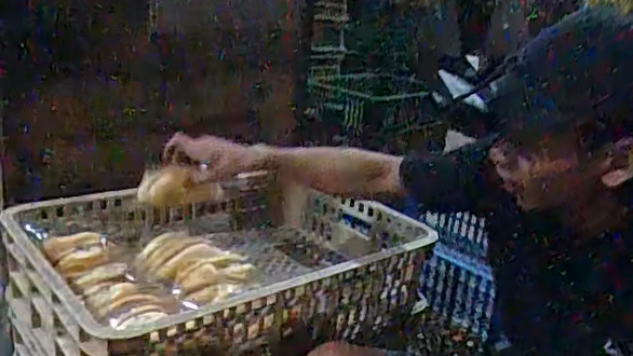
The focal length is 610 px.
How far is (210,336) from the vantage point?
780mm

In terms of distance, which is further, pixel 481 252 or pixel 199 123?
pixel 481 252

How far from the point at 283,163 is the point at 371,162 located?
153mm

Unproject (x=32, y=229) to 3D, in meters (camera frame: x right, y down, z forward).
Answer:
(-0.456, 0.083, 0.979)

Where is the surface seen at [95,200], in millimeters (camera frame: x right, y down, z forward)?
(-384, 39, 1061)

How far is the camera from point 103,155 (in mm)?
1121

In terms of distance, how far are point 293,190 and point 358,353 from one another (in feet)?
1.168

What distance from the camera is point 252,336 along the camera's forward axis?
834 millimetres

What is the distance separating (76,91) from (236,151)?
10.57 inches

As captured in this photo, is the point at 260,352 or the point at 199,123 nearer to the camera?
the point at 260,352

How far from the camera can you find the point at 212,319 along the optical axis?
0.766 meters

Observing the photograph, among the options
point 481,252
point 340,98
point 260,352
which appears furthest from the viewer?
point 481,252

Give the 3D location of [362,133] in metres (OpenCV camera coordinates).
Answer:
(0.076, -0.074, 1.011)

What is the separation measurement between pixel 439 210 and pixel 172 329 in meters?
0.549

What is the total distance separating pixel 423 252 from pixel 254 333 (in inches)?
13.08

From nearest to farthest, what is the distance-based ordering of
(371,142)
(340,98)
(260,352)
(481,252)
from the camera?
(260,352) < (340,98) < (371,142) < (481,252)

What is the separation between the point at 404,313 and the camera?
1069 millimetres

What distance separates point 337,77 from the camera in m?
0.879

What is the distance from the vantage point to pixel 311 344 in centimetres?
89.4

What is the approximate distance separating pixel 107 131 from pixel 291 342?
19.28 inches

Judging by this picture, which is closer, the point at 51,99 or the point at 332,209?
the point at 51,99

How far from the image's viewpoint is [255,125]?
3.243 ft

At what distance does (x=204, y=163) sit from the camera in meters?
1.034
